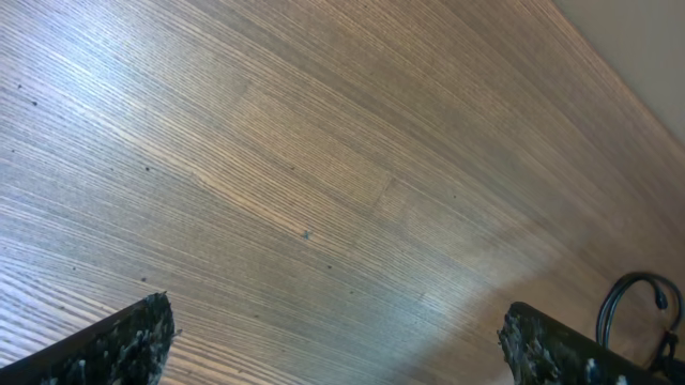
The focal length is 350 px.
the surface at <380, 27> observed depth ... 340 millimetres.
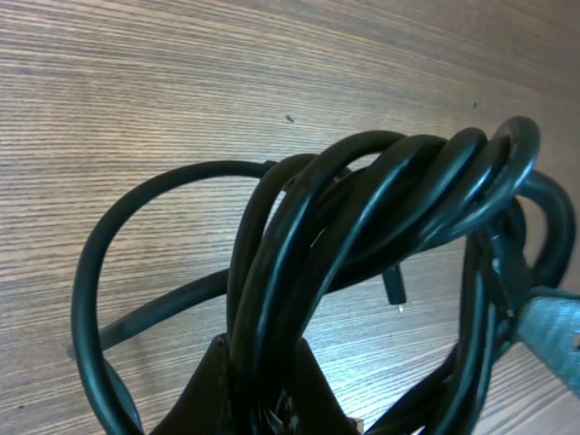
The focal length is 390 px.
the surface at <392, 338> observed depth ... 346 millimetres.
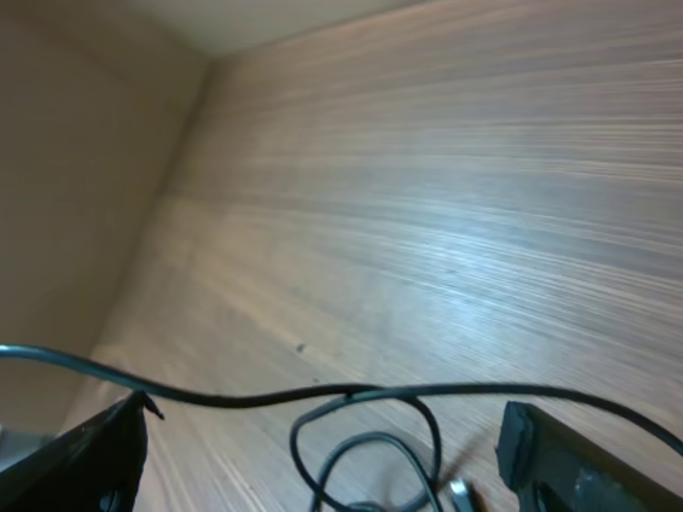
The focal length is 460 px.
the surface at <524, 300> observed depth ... 306 millimetres.
